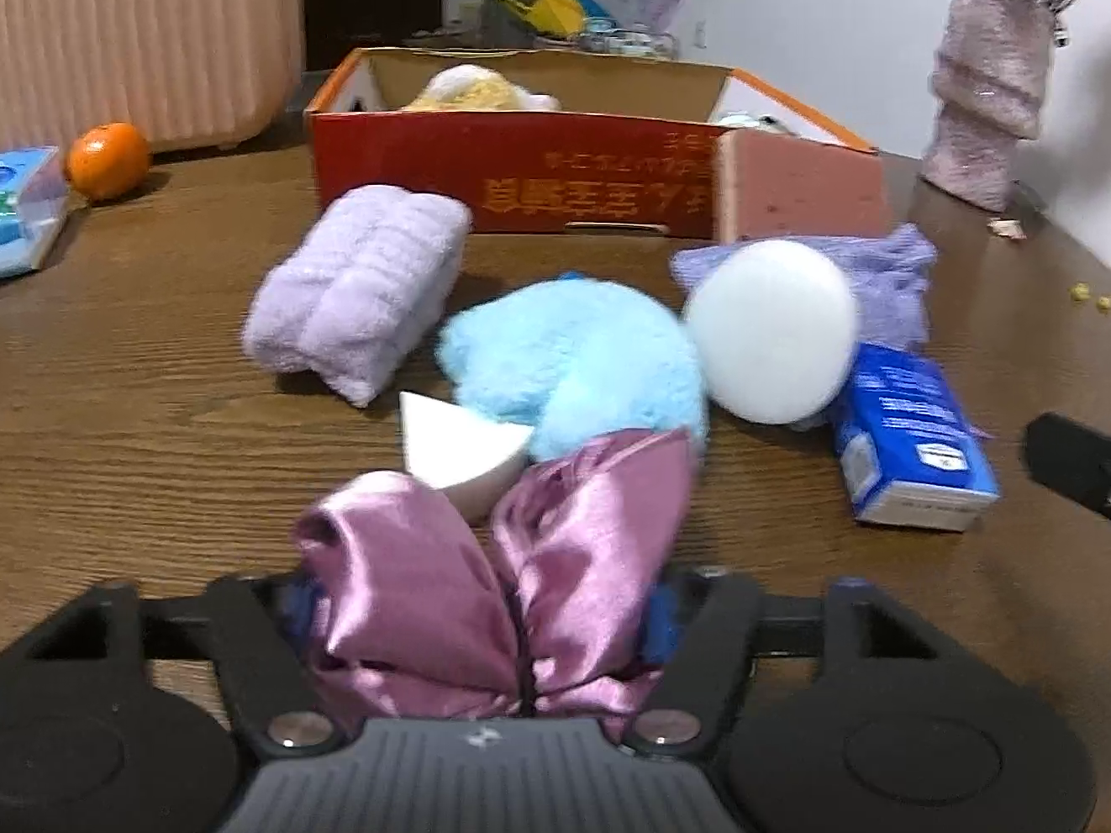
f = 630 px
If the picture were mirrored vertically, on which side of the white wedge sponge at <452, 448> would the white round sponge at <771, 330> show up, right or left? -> Right
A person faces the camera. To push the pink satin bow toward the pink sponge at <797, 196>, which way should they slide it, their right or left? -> Left
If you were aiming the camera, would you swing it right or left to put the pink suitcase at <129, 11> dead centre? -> Left
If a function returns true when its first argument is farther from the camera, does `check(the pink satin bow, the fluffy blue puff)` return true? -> No
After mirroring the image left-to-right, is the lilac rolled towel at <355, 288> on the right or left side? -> Right
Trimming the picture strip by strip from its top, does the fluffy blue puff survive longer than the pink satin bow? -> No
